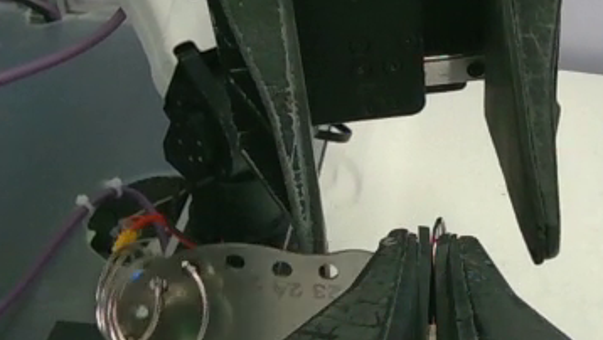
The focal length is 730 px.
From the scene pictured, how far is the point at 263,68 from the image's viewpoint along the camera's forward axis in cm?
17.8

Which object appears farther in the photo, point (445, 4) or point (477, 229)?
point (477, 229)

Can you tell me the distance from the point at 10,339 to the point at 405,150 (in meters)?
0.315

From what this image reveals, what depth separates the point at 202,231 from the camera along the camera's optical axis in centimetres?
52.5

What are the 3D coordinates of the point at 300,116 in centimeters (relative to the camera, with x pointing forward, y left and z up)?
(17.6, -0.1, 1.2)

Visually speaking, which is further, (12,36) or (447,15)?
(12,36)

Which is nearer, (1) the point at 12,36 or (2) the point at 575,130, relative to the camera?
(2) the point at 575,130

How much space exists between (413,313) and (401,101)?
12.9cm

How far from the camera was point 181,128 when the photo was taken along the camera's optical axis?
0.456 m

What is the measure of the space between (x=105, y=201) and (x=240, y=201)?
124 millimetres

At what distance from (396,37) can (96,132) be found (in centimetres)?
45.7

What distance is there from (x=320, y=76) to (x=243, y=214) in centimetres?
28.5

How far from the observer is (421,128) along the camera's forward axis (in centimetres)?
64.0

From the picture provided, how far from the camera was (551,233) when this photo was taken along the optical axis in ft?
0.533

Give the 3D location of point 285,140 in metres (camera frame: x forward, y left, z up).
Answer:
(0.174, 0.003, 0.007)

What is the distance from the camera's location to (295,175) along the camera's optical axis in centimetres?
17.3

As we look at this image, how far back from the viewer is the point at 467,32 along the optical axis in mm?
222

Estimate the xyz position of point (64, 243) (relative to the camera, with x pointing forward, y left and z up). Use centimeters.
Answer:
(53.9, 15.7, -5.0)

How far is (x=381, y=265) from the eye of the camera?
0.120m

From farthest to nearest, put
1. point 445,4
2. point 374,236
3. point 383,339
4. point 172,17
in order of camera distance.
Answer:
1. point 374,236
2. point 172,17
3. point 445,4
4. point 383,339

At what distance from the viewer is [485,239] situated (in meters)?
0.535

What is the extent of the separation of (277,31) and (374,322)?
10.1 centimetres

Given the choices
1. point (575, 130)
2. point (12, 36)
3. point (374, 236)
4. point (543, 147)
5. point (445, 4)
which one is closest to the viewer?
point (543, 147)
